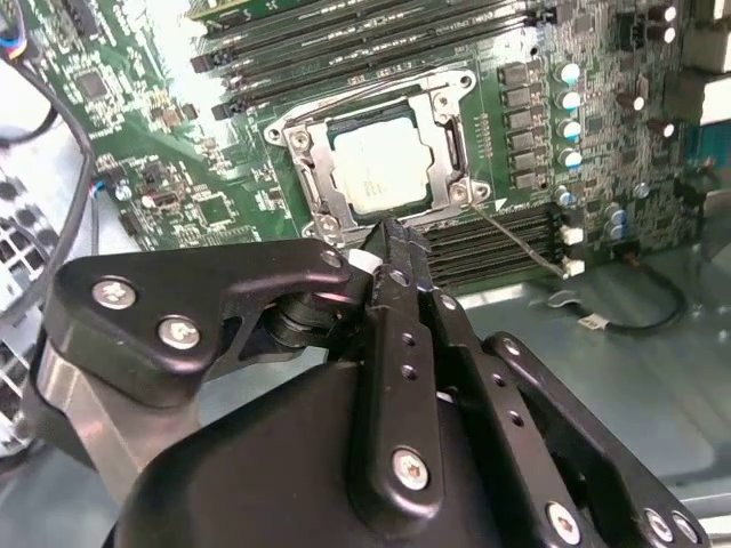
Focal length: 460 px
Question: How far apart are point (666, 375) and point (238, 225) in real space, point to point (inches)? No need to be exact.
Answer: 9 in.

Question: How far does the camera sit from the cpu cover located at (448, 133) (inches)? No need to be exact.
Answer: 9 in.

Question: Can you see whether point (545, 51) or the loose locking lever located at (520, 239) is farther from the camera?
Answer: The loose locking lever located at (520, 239).

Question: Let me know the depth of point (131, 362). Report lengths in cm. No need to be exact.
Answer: 6 cm.

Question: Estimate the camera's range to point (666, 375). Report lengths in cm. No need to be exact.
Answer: 19 cm.

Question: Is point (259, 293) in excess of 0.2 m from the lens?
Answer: Nope.

